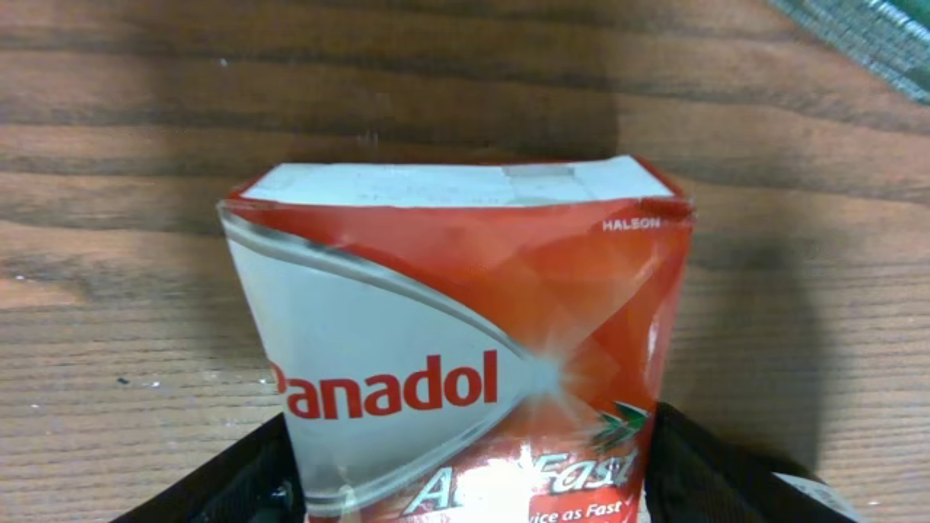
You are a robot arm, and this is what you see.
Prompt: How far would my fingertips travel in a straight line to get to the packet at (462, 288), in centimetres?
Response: 4.3 centimetres.

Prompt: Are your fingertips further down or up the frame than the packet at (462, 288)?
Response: Down.

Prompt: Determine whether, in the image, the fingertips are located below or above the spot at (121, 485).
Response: Above.

